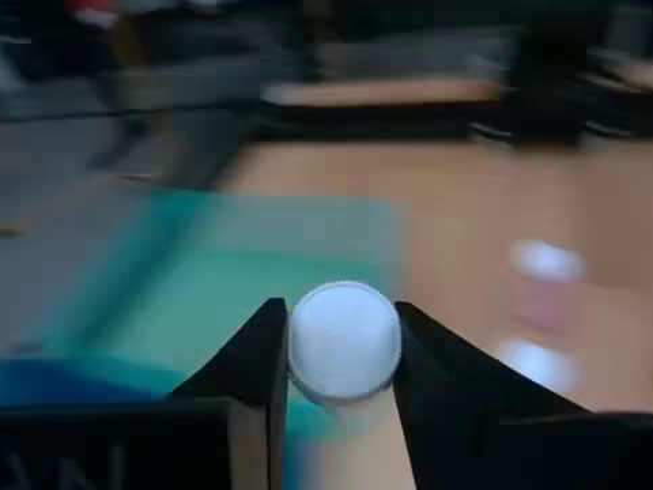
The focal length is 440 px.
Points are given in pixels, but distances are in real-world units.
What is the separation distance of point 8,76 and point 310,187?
5071mm

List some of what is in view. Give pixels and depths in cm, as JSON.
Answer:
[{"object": "small white-capped bottle", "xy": [343, 342], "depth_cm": 9.2}]

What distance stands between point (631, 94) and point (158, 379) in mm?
531

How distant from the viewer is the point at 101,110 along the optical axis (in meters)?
3.54

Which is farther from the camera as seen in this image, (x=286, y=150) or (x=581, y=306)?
(x=286, y=150)

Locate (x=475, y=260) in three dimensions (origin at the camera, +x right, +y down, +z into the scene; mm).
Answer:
(129, 14, 387)

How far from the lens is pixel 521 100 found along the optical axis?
19.20 inches

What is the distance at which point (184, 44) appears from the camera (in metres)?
3.76

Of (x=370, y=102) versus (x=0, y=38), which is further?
(x=0, y=38)

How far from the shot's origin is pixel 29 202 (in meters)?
2.63

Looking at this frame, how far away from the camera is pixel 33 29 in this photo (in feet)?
6.88

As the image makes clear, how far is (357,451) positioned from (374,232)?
0.584 ft

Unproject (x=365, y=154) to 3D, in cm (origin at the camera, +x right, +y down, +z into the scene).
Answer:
(4.8, -11.3, 55.3)

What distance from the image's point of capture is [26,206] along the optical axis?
8.495 ft

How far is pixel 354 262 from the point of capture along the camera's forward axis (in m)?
0.42

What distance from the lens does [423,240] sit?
418 millimetres

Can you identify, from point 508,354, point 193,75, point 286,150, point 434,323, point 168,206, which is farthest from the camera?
point 193,75

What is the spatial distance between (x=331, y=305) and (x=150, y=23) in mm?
2260
